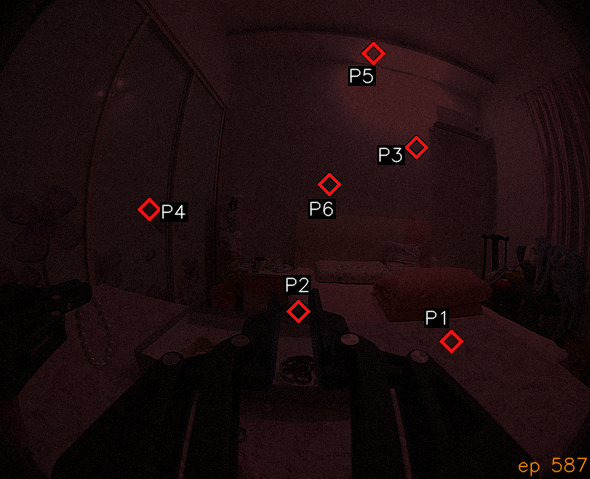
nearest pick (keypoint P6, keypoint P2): Keypoint P2.
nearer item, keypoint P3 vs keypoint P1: Keypoint P1.
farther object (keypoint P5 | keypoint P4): Keypoint P5.
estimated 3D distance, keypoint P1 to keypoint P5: 10 feet.
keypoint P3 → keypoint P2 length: 9 feet.
